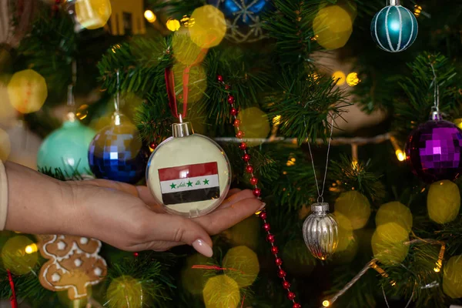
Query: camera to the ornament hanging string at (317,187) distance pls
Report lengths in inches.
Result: Depth: 24.6 in.
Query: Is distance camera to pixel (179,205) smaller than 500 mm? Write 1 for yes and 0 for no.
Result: 0
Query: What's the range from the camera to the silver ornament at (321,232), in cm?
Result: Around 60.5 cm.
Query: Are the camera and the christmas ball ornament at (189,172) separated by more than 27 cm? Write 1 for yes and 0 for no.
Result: 1
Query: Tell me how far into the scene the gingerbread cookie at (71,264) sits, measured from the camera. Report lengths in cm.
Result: It's 67.5 cm away.
